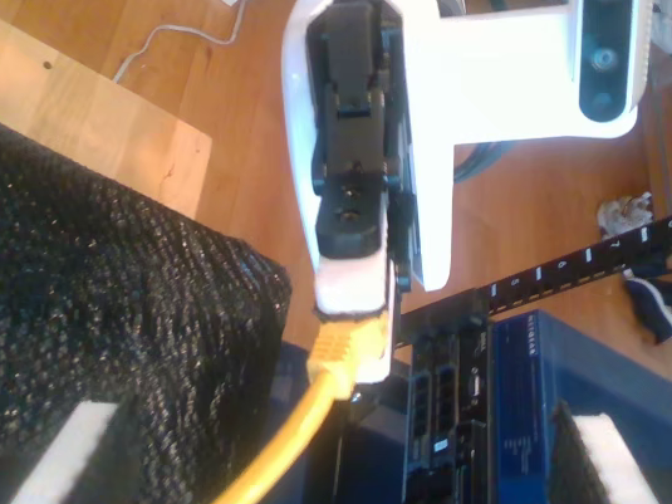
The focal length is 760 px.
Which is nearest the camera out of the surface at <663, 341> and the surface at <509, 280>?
The surface at <509, 280> is closest.
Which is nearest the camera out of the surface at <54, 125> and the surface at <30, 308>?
The surface at <30, 308> is closest.
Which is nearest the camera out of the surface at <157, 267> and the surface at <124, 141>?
The surface at <157, 267> is closest.
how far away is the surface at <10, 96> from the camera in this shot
69 cm or so.
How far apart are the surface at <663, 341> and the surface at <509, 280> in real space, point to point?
Approximately 251 cm.
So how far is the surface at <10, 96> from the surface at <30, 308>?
24 cm
